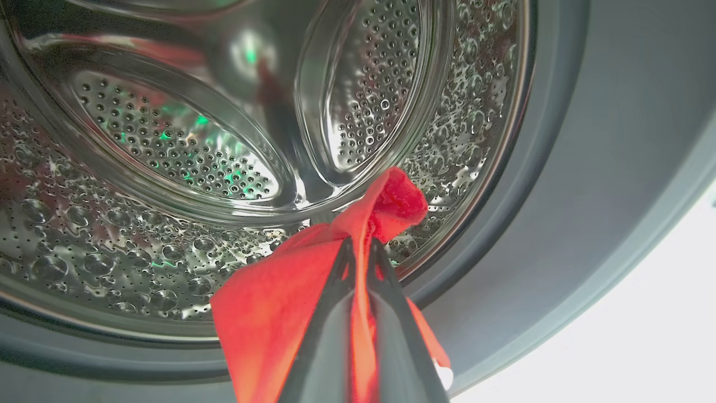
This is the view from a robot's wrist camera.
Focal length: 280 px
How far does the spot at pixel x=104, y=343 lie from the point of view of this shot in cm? Approximately 16.1 cm.
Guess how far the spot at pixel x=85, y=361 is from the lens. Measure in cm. Approximately 15.2 cm.
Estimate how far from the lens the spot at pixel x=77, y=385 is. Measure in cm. Approximately 14.2 cm.
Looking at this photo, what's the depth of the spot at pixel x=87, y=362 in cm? Approximately 15.2 cm.
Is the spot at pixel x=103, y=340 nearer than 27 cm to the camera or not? Yes.
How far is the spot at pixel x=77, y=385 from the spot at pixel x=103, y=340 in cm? Approximately 2.6 cm.
